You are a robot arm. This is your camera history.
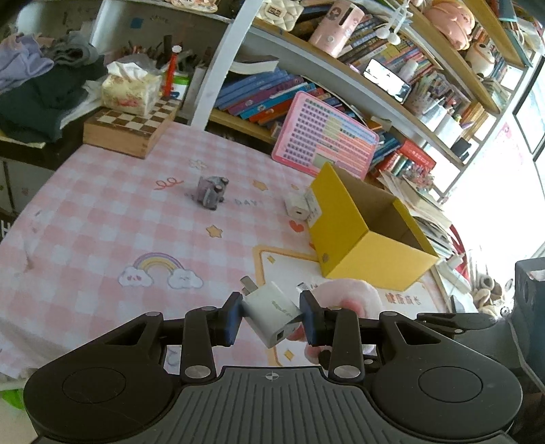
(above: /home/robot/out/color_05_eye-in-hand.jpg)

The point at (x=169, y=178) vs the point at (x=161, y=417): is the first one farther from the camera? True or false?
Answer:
true
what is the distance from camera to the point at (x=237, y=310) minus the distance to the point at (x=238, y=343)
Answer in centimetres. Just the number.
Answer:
-15
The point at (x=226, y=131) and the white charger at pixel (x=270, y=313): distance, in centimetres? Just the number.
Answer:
71
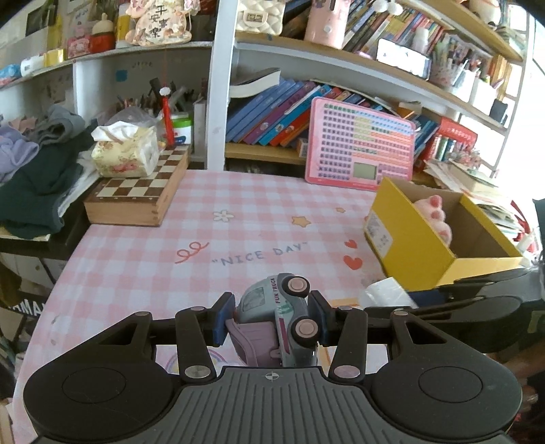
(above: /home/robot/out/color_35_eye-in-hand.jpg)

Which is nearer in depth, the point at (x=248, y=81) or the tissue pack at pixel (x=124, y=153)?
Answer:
tissue pack at pixel (x=124, y=153)
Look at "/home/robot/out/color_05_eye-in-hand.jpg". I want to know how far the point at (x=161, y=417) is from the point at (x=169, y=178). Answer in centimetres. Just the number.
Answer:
44
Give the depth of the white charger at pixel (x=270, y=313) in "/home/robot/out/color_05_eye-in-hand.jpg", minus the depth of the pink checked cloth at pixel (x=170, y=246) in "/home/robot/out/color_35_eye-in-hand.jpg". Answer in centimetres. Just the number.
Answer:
-25
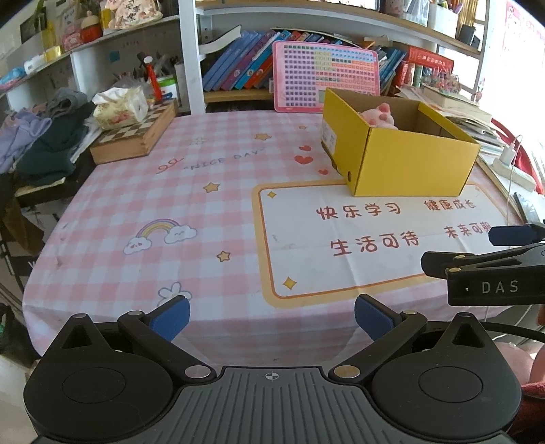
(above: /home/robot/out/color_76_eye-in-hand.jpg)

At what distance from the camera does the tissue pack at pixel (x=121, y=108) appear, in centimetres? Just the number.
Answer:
47
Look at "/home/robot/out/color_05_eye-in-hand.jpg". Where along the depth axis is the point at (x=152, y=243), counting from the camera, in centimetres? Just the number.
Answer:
32
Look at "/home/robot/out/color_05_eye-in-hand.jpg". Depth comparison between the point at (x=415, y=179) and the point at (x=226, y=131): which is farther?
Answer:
point at (x=415, y=179)
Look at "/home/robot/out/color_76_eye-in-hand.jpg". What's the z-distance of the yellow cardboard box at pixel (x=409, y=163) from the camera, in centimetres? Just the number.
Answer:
35
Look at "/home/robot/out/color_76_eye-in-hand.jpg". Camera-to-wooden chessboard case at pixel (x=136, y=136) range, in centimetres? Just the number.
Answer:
47
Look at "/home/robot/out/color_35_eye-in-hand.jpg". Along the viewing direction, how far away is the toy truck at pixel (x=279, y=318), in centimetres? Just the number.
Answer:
11
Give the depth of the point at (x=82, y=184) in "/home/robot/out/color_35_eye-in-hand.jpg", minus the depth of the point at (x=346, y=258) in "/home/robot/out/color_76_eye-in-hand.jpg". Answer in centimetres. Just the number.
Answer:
10
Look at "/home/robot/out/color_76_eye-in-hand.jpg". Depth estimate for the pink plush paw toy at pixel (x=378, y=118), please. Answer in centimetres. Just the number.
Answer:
45
